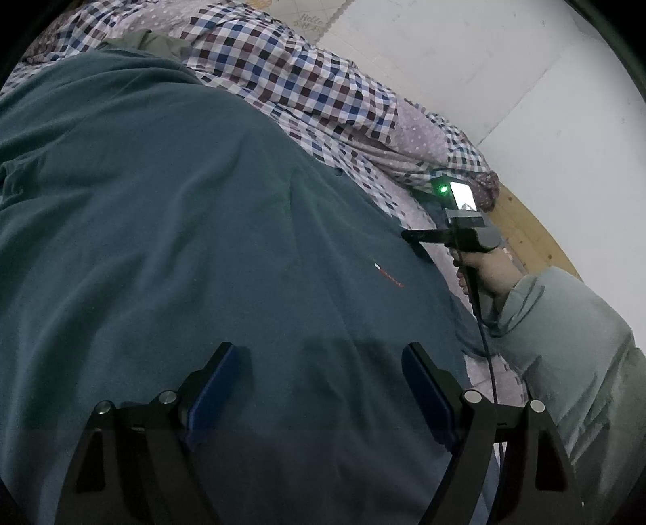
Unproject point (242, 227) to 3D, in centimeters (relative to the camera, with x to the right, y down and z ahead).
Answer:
(-5.0, -3.4, 15.3)

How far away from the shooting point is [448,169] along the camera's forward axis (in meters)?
0.732

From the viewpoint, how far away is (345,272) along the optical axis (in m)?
0.200

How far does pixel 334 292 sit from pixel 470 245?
228mm

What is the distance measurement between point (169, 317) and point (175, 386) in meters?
0.035

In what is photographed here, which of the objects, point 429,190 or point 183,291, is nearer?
point 183,291

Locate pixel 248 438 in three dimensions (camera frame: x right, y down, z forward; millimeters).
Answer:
(-31, 71, 92)

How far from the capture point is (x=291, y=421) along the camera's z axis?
0.351 ft

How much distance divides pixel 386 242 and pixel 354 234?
0.096m

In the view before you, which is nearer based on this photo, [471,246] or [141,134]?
[141,134]

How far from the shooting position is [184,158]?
0.139 m

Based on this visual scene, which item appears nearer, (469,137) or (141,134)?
(141,134)

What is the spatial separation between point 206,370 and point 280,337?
0.188ft

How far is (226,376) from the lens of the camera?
0.296 feet

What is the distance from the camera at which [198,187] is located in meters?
0.143

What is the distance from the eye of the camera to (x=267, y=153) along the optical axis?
19.6cm

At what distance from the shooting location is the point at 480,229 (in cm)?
27.5
